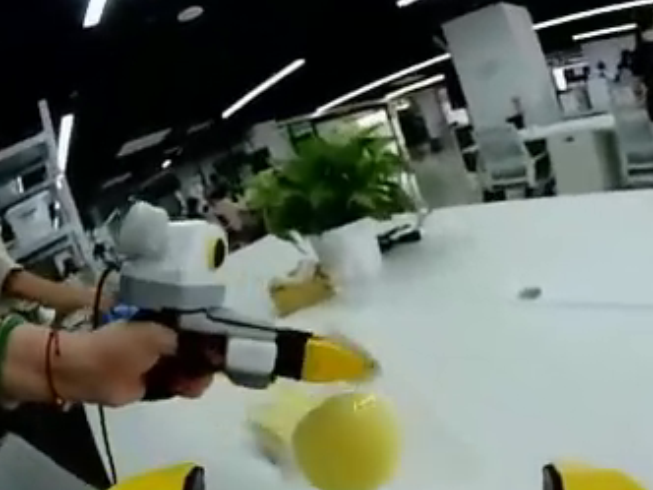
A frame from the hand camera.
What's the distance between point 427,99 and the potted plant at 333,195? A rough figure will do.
About 497 cm, straight-line.

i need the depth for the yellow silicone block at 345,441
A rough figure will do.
27 cm.

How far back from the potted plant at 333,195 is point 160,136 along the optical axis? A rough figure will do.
464 cm farther.

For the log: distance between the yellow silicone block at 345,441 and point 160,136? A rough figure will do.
Roughly 599 cm.

